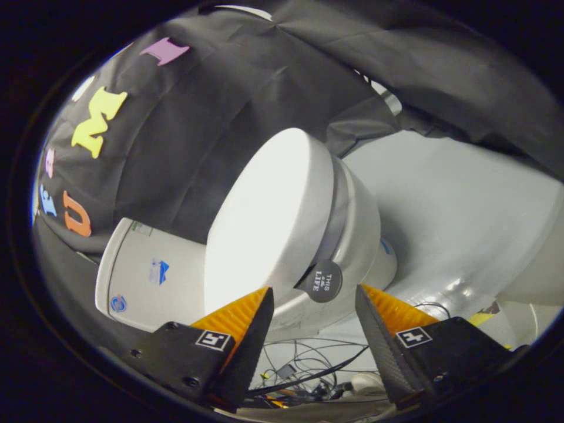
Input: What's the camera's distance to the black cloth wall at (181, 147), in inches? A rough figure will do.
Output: 31 in.
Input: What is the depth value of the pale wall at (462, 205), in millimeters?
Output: 340 mm.
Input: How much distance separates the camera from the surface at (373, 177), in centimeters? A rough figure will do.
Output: 66 cm.
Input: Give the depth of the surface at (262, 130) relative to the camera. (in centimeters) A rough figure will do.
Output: 88 cm.
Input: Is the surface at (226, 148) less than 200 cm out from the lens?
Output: Yes.
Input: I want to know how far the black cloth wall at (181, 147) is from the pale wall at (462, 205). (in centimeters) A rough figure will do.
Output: 114 cm.
